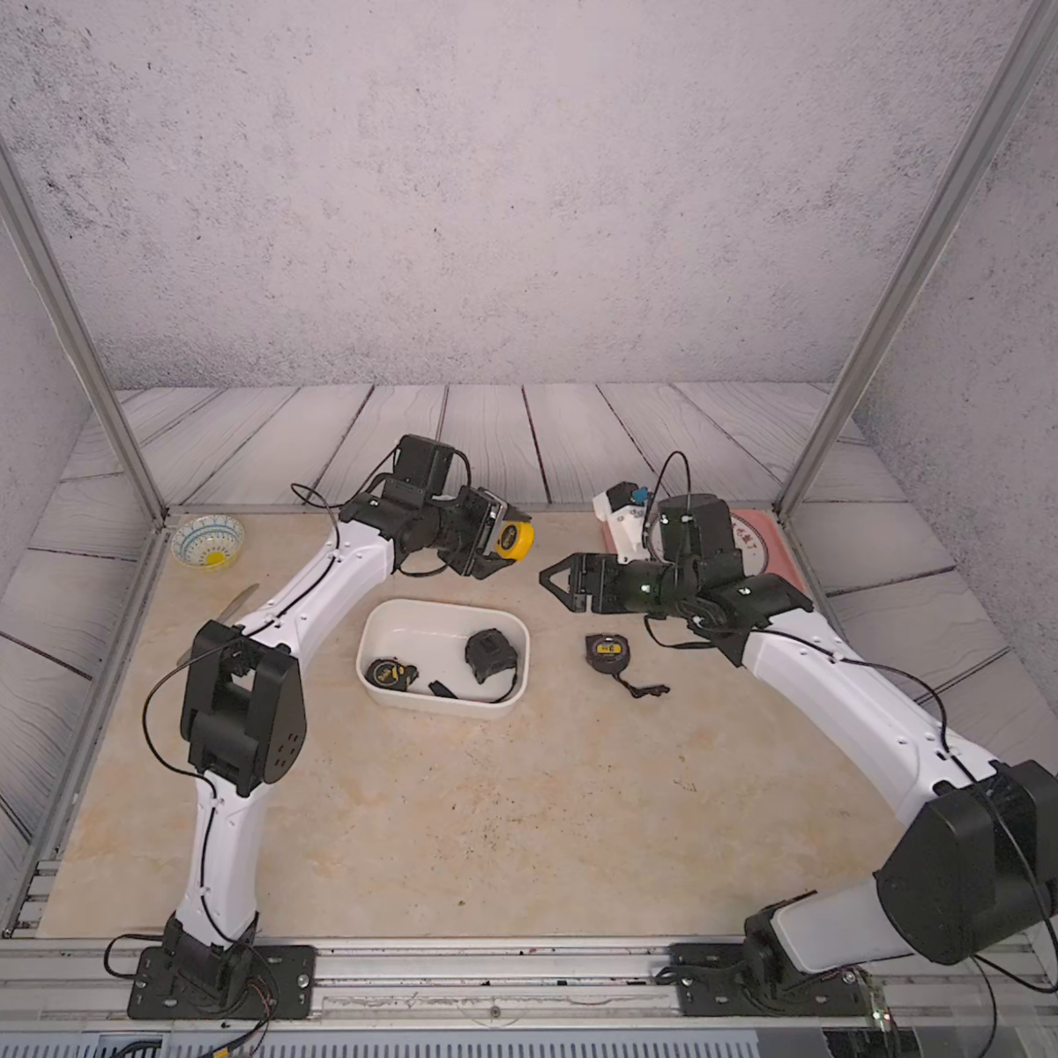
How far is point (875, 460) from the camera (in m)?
1.023
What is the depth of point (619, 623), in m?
1.070
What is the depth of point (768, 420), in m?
1.141
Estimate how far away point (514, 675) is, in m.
1.001
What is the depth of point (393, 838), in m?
0.855
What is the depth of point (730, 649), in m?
0.593
